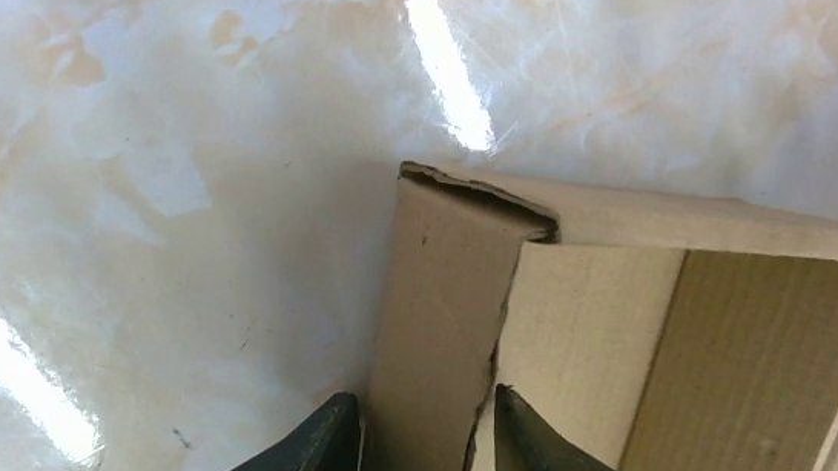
Q: how far r the fingers from the box seen at 709,342
A: 8.3 cm.
